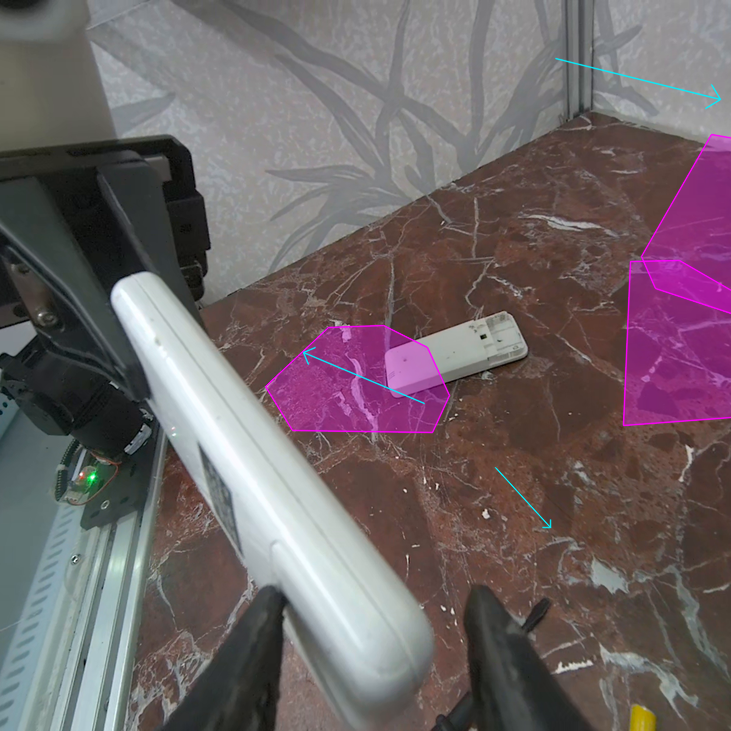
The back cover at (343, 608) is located 1.9cm from the end effector's fingertips.
